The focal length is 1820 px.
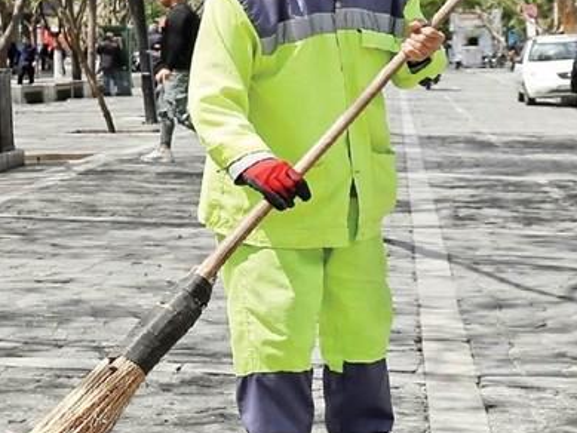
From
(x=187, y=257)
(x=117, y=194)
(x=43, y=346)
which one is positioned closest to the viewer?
(x=43, y=346)

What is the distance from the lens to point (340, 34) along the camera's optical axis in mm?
5084

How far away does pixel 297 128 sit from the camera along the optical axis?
5061 millimetres

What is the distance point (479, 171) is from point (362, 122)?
43.5ft

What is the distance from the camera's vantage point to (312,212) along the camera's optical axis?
4.94 meters

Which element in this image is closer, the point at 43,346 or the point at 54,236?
the point at 43,346

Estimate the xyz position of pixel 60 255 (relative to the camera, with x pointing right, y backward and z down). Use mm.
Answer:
(-1348, -10753, 232)

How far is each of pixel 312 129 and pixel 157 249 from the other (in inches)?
239

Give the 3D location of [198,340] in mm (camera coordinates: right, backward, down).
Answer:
(-391, -7864, 535)

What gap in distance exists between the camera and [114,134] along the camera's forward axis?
25755 mm

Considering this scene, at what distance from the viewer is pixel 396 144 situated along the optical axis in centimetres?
2332

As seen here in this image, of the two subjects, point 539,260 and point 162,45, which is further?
point 162,45

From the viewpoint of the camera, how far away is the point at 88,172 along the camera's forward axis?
17579 millimetres

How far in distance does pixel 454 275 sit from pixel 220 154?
540cm

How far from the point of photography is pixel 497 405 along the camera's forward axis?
640 cm

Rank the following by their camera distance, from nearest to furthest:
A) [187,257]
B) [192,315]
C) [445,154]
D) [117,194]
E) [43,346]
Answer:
1. [192,315]
2. [43,346]
3. [187,257]
4. [117,194]
5. [445,154]

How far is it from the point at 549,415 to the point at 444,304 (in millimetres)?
2676

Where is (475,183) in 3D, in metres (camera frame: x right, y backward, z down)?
(1.72, -16.67, -0.31)

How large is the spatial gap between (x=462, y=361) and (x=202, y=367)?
1.04m

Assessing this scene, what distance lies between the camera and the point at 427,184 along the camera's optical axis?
16417 mm

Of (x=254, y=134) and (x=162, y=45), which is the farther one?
(x=162, y=45)

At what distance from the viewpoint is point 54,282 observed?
375 inches

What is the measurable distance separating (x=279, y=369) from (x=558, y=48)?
34933mm
